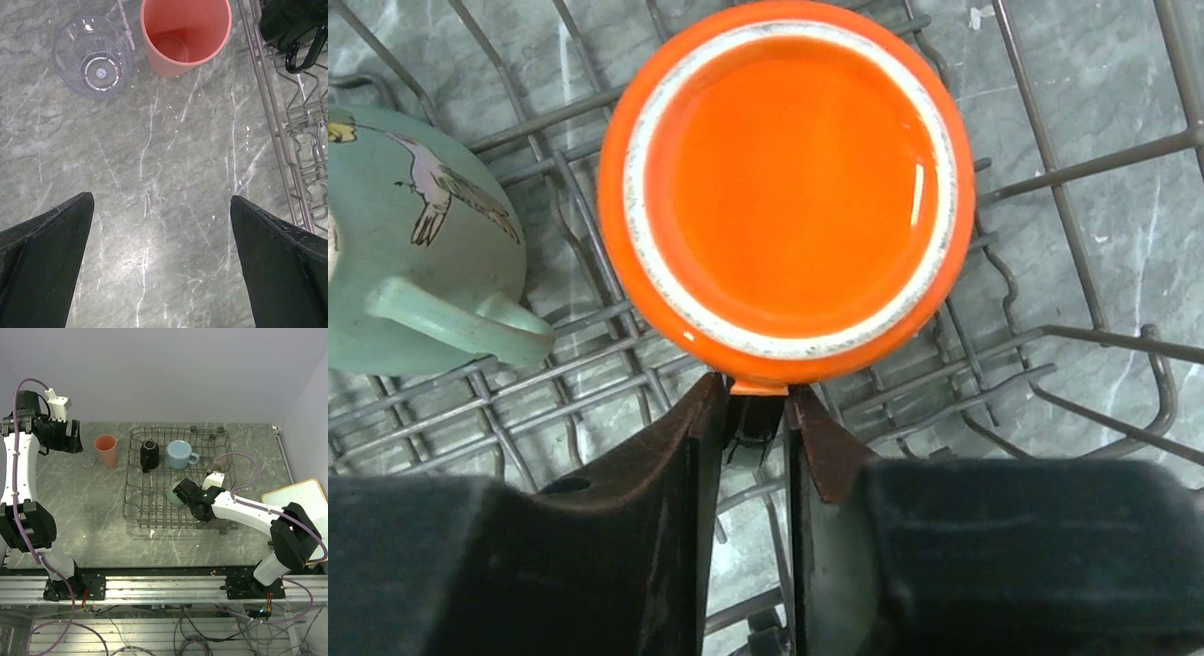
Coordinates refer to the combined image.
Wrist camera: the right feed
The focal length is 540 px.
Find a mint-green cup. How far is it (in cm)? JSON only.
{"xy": [410, 246], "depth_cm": 14.3}
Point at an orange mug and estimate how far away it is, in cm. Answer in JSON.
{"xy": [786, 192], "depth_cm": 11.4}
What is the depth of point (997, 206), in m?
0.215
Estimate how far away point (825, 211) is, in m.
0.115
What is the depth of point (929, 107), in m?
0.109
